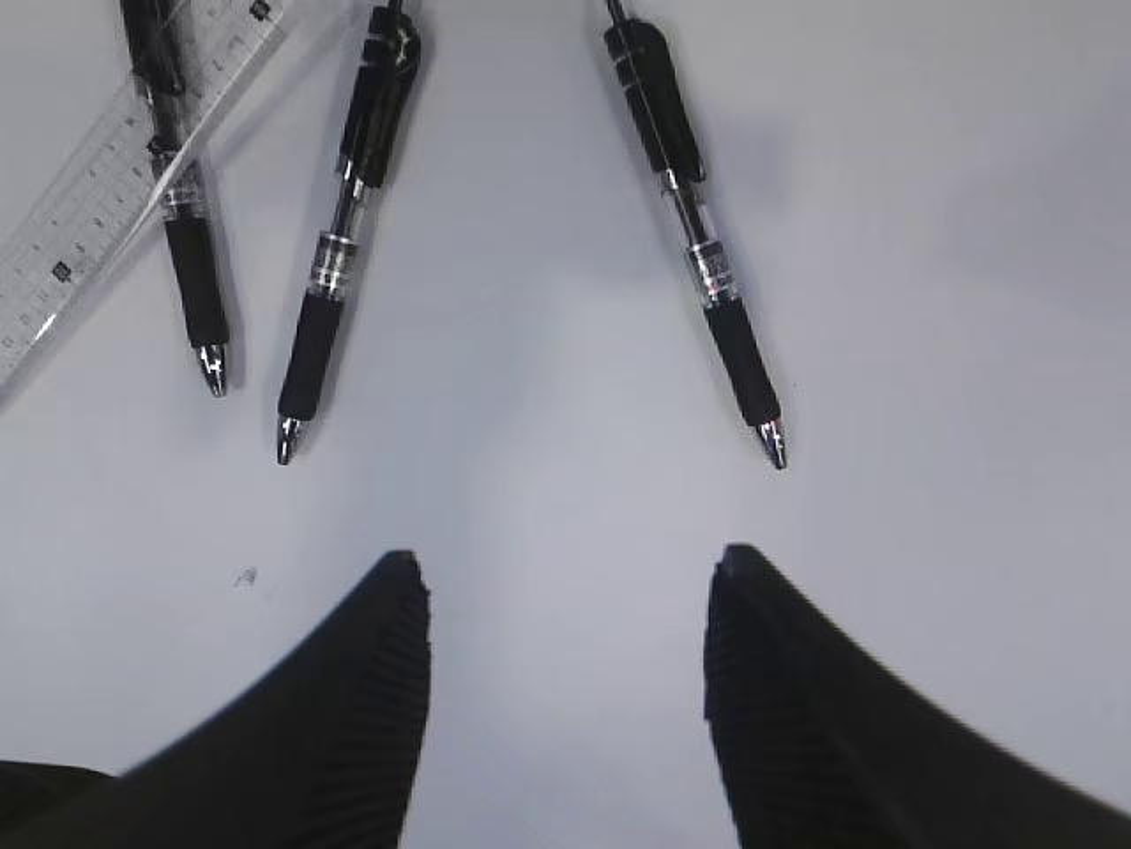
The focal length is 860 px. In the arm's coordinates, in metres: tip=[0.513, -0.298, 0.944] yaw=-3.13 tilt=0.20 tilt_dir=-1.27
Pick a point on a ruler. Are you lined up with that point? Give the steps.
Ruler: pixel (108, 190)
Going straight down, the gripper lands at: (579, 359)
Offset right in the picture: about -0.139 m
Offset up in the picture: about 0.052 m
Picture right, in the arm's axes = (cos(yaw), sin(yaw)) = (cos(-3.13), sin(-3.13)) = (-1.000, -0.012)
Picture up, in the arm's axes = (-sin(yaw), cos(yaw)) = (0.012, -1.000)
Move = offset right * picture right + offset up * picture up = -0.139 * (-1.000, -0.012) + 0.052 * (0.012, -1.000) = (0.140, -0.050) m
Goal = tip + move = (0.513, -0.298) + (0.140, -0.050) = (0.653, -0.348) m
Distance to move = sqrt(0.140^2 + (-0.050)^2) = 0.149 m
Lined up (within 0.02 m)? 0.149 >= 0.02, so no
